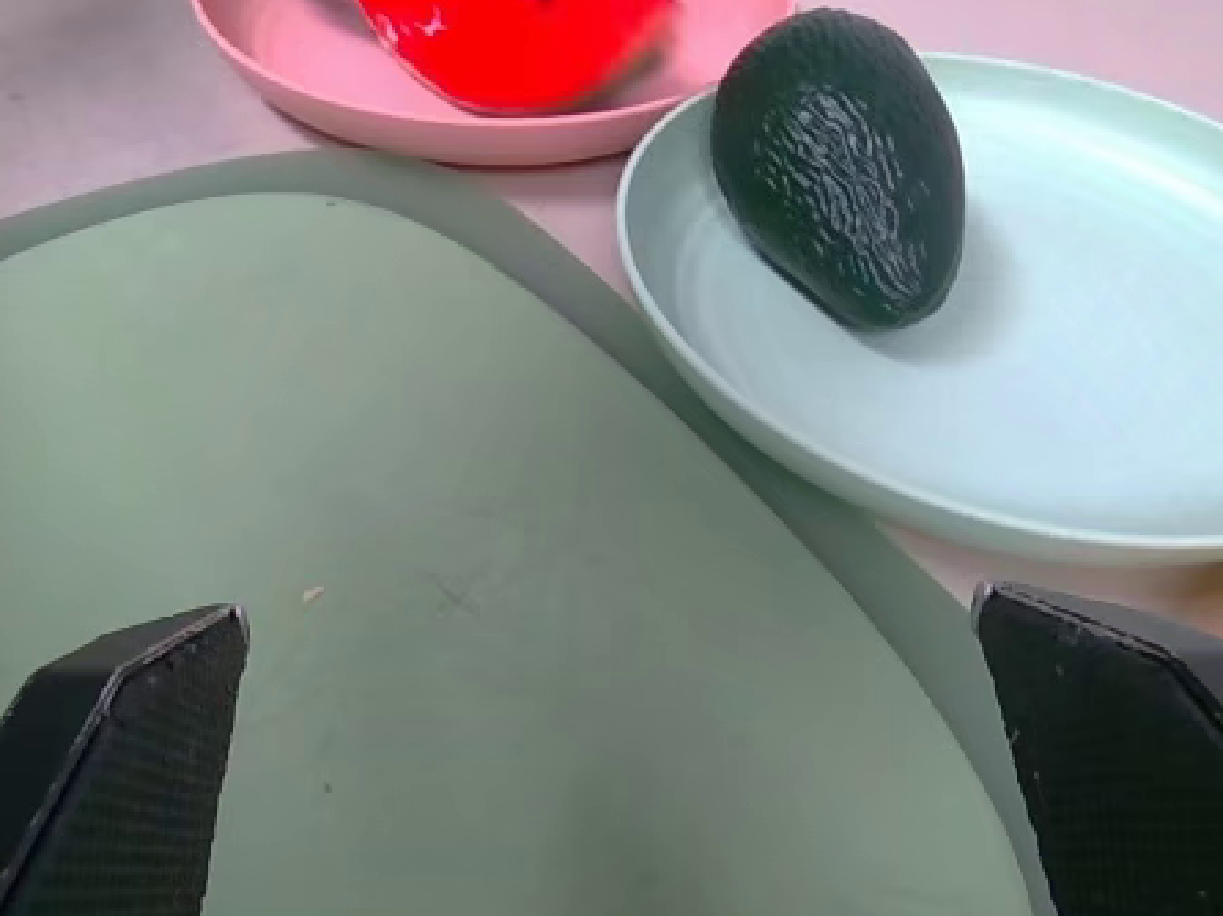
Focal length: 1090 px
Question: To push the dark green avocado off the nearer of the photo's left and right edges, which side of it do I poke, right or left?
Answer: left

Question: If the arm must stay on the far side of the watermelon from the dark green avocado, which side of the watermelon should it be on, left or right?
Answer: left

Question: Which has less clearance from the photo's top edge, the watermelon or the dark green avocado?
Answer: the watermelon

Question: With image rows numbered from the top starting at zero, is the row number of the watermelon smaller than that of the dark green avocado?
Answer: yes

